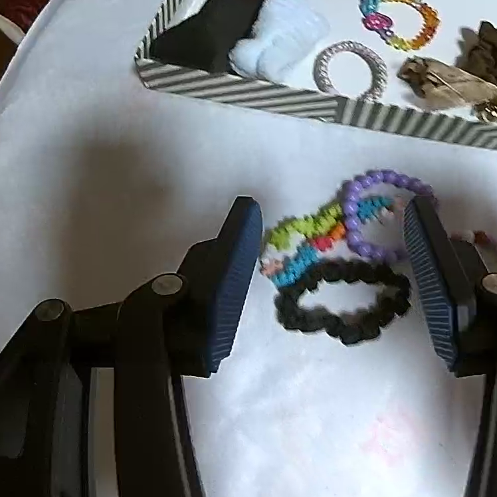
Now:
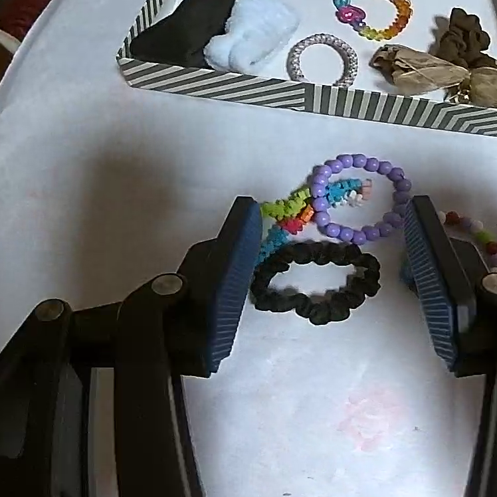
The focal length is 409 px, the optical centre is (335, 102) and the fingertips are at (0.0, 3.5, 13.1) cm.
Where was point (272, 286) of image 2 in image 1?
[301, 306]
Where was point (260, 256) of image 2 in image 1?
[286, 272]
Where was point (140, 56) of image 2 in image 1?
[162, 59]
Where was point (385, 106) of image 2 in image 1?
[417, 122]
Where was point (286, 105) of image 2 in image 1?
[314, 115]
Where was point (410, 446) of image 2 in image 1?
[433, 461]
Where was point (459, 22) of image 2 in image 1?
[487, 36]
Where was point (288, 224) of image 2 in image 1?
[318, 241]
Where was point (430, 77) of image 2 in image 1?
[460, 92]
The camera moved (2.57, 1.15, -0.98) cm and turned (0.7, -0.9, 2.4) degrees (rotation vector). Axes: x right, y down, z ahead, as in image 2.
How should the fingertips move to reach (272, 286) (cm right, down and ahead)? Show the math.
In image 1: (301, 306)
Lens distortion: significant, but it mostly cancels in the depth
Corrected for the turn = (301, 306) rotated by (-0.7, 0.9, -2.4) degrees = (316, 313)
Shift in x = 316 − 272 = 44 px
Pixels from centre = 316 − 335 = -19 px
Depth = (focal length × move right − pixels from centre × move ahead) ÷ shift = (409 × 2.57 − (-19) × (-0.98)) ÷ 44 = (1051.13 − 18.62) ÷ 44 = 1032.51 ÷ 44 = 23.5 cm
Right of the camera ≈ -3.9 cm
Down from the camera ≈ 11.5 cm
Offset = (right, down, depth) − fingertips = (-3.9, 11.5, 23.5) − (0.0, 3.5, 13.1) = (-3.9, 8.0, 10.4) cm
Between the fingers? no
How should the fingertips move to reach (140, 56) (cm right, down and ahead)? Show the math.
In image 1: (162, 59)
Lens distortion: too large to triangulate
Depth by eye ≈ 27.0 cm
Right of the camera ≈ -14.1 cm
Down from the camera ≈ -3.3 cm
Offset = (right, down, depth) − fingertips = (-14.1, -3.3, 27.0) − (0.0, 3.5, 13.1) = (-14.1, -6.8, 13.9) cm
Between the fingers? no
